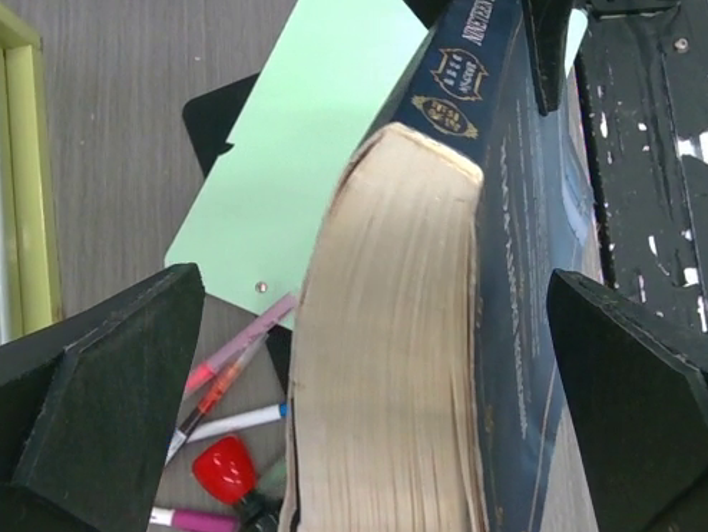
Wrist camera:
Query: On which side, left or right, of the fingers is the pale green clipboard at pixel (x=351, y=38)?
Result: Left
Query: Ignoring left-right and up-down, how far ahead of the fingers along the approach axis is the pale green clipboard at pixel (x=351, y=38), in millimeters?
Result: About 330 millimeters
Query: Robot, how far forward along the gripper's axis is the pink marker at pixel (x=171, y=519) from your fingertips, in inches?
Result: About 0.8 inches
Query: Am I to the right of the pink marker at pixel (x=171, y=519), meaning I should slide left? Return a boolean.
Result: True
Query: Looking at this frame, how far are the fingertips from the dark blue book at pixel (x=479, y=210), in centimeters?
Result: About 5.7 centimeters
